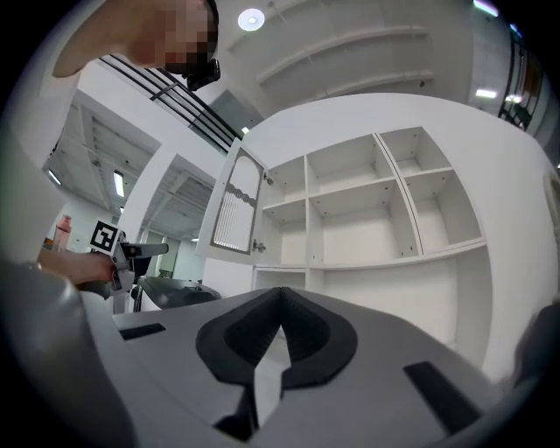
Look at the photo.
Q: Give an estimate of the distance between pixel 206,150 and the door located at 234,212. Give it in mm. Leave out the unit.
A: 1572
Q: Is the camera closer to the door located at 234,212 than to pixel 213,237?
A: No
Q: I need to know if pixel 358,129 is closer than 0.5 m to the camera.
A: No
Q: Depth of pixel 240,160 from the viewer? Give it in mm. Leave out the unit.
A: 655
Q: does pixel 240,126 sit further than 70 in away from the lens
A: Yes
